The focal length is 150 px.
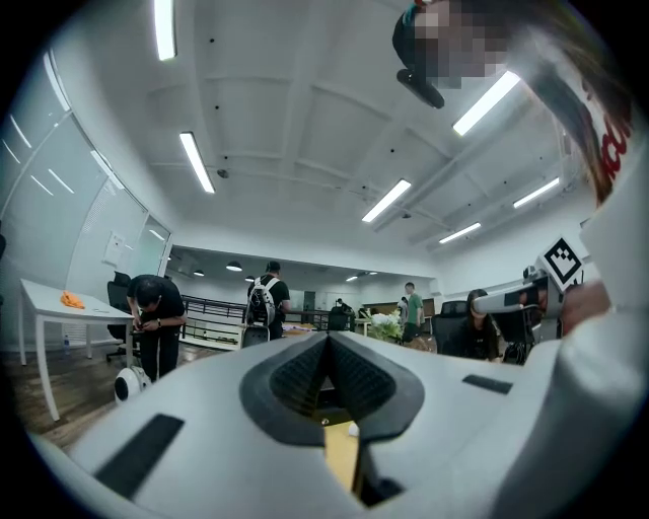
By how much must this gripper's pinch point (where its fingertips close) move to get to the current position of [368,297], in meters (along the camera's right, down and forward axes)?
(1.536, 1.303, 5.071)

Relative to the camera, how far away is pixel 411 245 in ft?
15.764

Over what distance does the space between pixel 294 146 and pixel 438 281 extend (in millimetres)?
5934

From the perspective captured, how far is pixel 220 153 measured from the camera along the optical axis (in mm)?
2183

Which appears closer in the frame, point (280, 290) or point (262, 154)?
point (280, 290)

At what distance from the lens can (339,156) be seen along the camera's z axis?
98.17 inches

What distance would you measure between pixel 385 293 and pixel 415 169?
4.188 metres

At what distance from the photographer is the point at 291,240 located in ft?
11.482

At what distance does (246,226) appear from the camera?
325.4cm

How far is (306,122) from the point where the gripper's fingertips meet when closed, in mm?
2826

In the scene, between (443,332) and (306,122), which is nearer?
(443,332)

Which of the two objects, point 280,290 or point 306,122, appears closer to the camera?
point 280,290

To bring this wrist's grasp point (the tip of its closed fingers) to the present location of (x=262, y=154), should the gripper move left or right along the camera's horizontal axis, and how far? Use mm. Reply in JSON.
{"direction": "left", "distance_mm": 1147}

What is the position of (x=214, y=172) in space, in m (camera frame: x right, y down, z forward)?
(-2.245, -1.763, 2.478)

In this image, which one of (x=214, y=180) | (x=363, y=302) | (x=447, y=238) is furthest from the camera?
(x=363, y=302)

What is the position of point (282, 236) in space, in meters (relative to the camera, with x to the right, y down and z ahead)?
(-0.980, -0.521, 3.457)

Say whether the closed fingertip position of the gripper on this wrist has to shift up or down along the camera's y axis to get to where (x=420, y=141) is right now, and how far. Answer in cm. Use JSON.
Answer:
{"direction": "up", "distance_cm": 201.7}

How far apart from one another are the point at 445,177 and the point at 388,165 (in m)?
1.138

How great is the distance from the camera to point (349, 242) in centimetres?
399.4

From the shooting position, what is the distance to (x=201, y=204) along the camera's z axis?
3003mm

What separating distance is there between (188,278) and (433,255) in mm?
9168

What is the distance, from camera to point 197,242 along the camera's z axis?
2794 mm

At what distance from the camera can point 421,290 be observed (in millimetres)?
5278

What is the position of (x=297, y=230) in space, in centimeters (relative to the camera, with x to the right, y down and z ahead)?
(-65.2, -68.8, 361.5)

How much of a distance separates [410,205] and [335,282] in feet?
10.894

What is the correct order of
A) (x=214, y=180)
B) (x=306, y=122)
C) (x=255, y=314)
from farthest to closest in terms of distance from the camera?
(x=214, y=180) > (x=306, y=122) > (x=255, y=314)

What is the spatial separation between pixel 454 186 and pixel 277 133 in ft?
12.058
